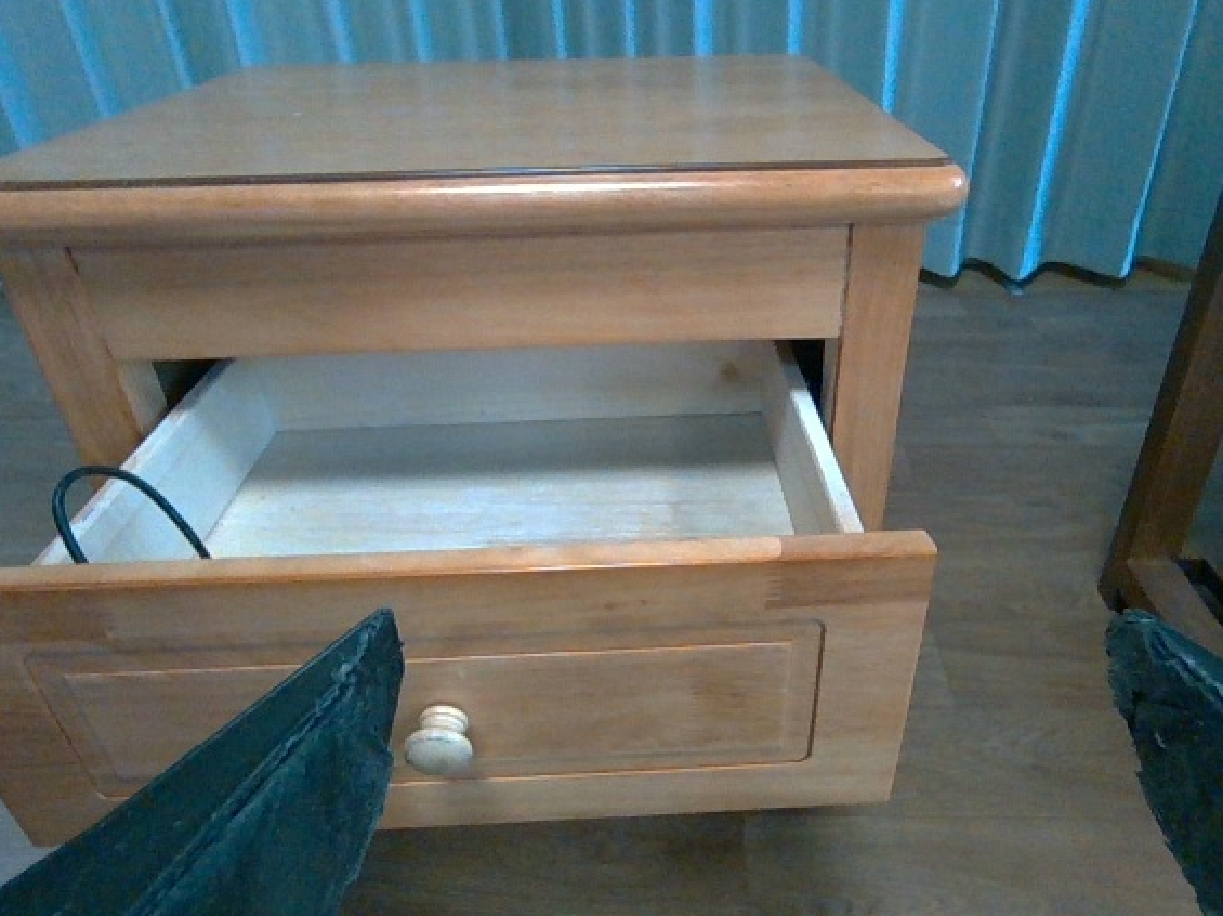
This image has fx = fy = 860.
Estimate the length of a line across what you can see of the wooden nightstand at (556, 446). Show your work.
True size ≈ 44.3 cm
Edge pixels: (83, 456), (893, 439)
Size in pixels = √((893 − 83)² + (456 − 439)²) = 810 px
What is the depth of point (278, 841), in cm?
7.4
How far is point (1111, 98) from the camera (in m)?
1.456
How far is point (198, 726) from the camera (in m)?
0.330
